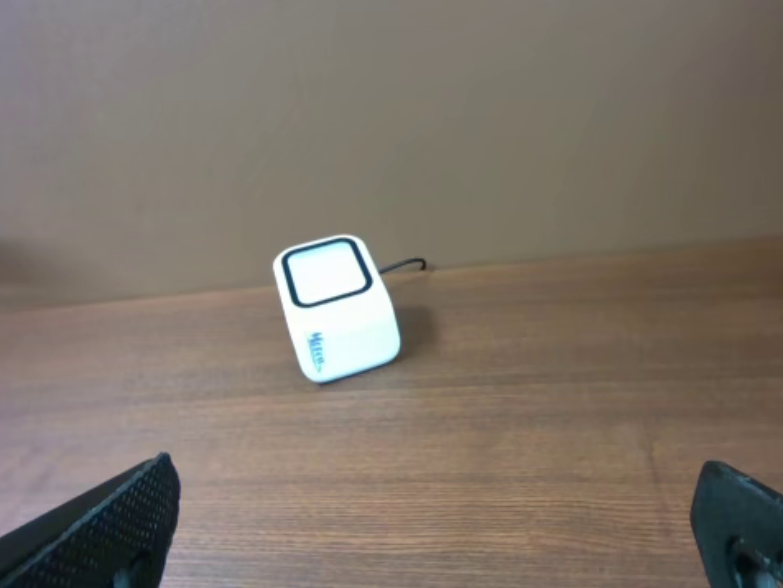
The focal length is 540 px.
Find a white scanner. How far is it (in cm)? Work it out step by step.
Position in the image: (336, 302)
Opposite edges: (286, 321), (385, 292)
Apparent span = sqrt((385 - 286)^2 + (321 - 292)^2) = 103 px
True span ≈ 8.8 cm
Depth = focal length * true span / apparent span = 540 * 8.8 / 103 = 46.1 cm
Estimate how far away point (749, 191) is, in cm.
55.5
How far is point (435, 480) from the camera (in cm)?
34.2
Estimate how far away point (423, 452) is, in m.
0.37
